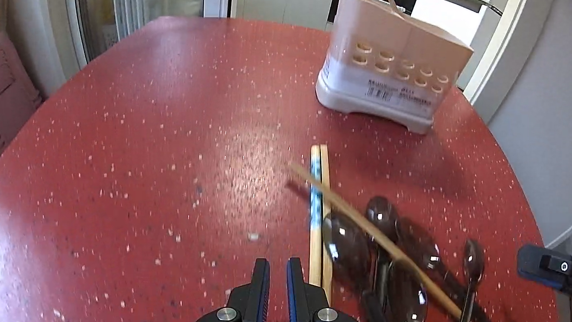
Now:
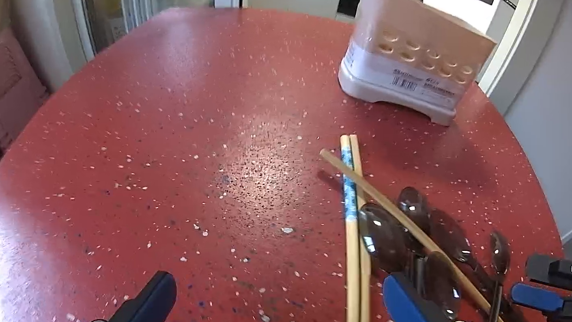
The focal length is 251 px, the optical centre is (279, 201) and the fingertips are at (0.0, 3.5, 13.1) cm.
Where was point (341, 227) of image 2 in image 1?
[305, 234]
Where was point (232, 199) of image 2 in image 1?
[204, 207]
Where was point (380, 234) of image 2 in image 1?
[344, 241]
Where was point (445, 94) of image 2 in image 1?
[421, 103]
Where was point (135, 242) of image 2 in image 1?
[115, 246]
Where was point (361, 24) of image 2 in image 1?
[336, 37]
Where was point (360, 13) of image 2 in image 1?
[335, 25]
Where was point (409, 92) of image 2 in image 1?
[385, 102]
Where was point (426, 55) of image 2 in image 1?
[401, 65]
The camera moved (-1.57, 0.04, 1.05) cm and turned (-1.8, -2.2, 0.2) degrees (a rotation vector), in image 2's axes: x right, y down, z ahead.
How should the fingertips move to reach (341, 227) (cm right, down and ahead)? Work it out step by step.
Match in image 1: (305, 234)
Lens distortion: small
Corrected for the turn = (305, 234) rotated by (1.8, 2.2, -0.2) degrees = (315, 226)
Disparity in x = 315 - 341 = -26 px
Pixels from centre = 315 - 279 = 36 px
Depth = (focal length × move right - pixels from centre × move ahead) / disparity = (251 × (-1.57) - 36 × 1.05) / (-26) = (-394.07 - 37.8) / (-26) = -431.87 / (-26) = 16.6 cm
Right of the camera = (x - centre x) × depth / focal length = (341 - 279) × 16.6 / 251 = 4.1 cm
Down from the camera = (y - centre y) × depth / focal length = (227 - 201) × 16.6 / 251 = 1.7 cm
Offset = (right, down, depth) - fingertips = (4.1, 1.7, 16.6) - (0.0, 3.5, 13.1) = (4.1, -1.8, 3.5) cm
Would the fingertips close on that exact spot? no
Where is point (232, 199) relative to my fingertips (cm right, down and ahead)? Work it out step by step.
Match in image 1: (204, 207)
Lens distortion: too large to triangulate
Depth ≈ 16.5 cm
Right of the camera = (x - centre x) × depth / focal length = (232 - 279) × 16.5 / 251 = -3.1 cm
Down from the camera = (y - centre y) × depth / focal length = (199 - 201) × 16.5 / 251 = -0.1 cm
Offset = (right, down, depth) - fingertips = (-3.1, -0.1, 16.5) - (0.0, 3.5, 13.1) = (-3.1, -3.6, 3.4) cm
Would the fingertips close on that exact spot? no
